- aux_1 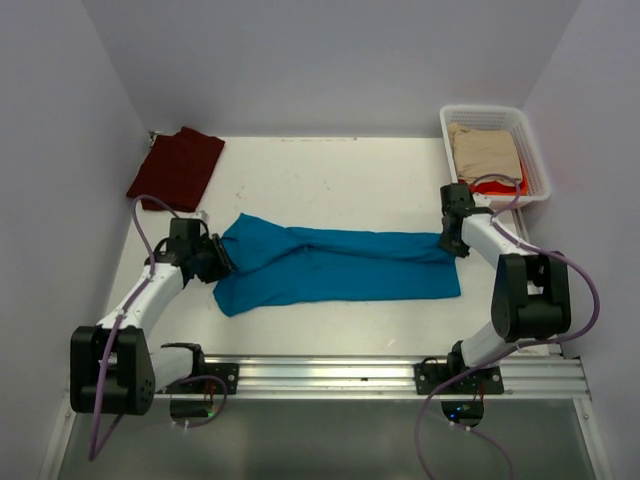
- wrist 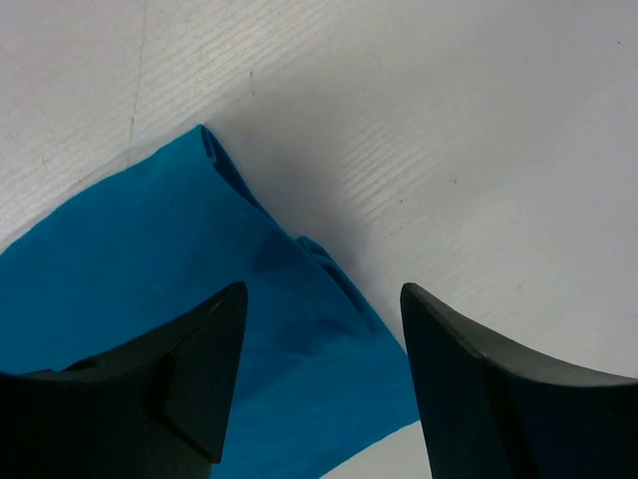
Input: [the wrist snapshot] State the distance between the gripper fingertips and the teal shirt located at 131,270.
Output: 0.080 m
